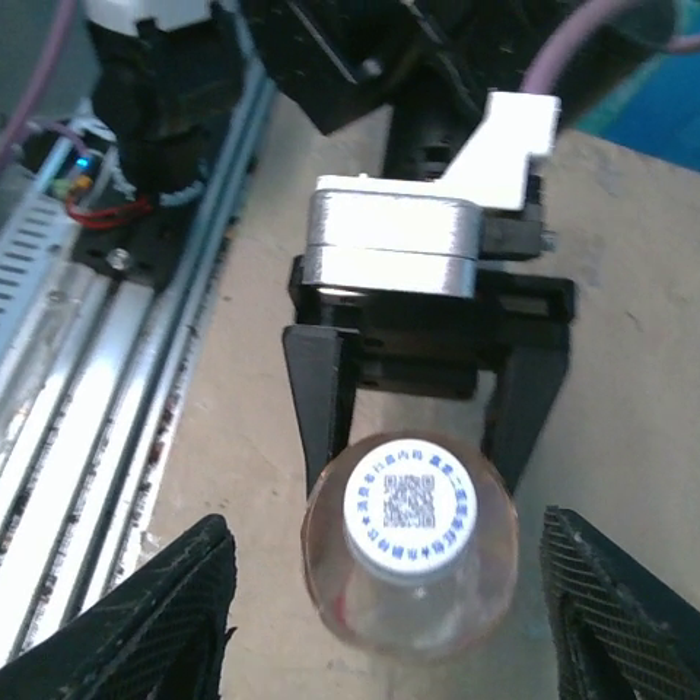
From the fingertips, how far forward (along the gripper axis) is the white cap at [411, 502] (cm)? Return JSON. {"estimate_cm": 2.4}
